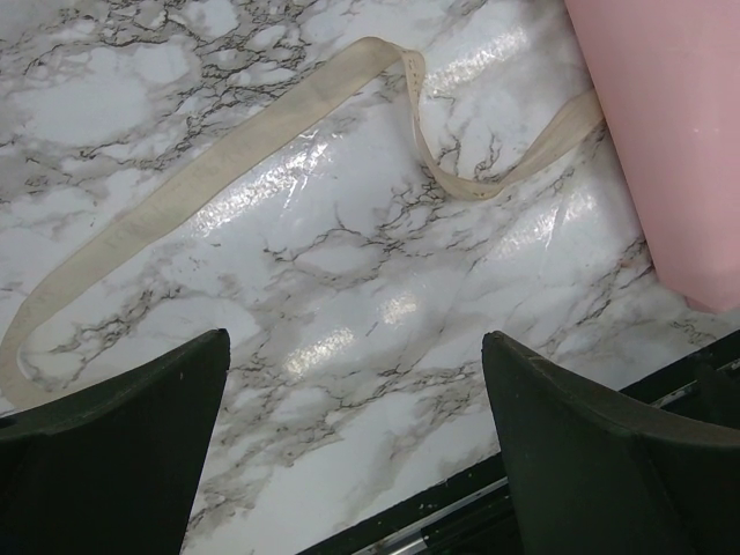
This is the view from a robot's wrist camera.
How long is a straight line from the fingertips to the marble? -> about 6.5 inches
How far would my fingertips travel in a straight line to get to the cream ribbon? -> about 8.2 inches
